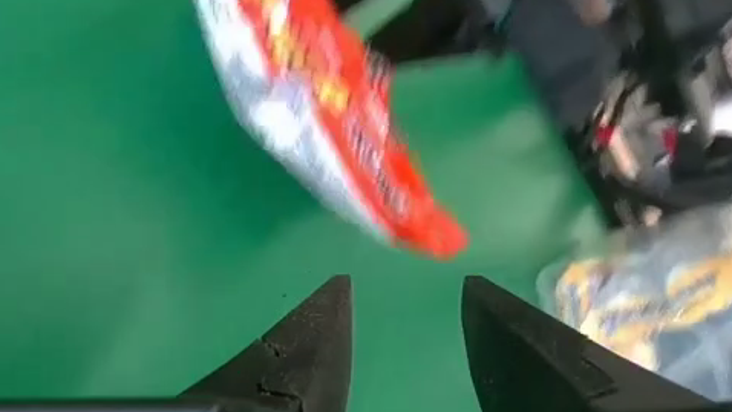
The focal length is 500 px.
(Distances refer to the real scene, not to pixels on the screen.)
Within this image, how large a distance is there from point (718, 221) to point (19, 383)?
15.20 inches

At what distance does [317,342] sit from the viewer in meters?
0.073

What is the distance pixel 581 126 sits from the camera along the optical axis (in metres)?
0.487

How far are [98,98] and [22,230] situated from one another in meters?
0.052

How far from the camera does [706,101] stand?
34.70 inches

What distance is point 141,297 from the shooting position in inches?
6.61

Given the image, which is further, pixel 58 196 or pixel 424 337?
pixel 424 337

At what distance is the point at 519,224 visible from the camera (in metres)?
0.387

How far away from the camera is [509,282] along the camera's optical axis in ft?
1.168

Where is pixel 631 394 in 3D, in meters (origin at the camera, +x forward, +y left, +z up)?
(0.058, -0.031, -0.022)

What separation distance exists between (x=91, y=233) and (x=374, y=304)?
0.136m

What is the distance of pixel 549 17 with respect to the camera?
0.574ft

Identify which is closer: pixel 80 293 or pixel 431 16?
pixel 80 293

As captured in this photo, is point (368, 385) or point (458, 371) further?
point (458, 371)

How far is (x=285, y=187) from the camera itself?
0.223 meters

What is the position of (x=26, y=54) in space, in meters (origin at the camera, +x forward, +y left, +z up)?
(0.157, 0.109, 0.049)

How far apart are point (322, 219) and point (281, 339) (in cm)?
16.3
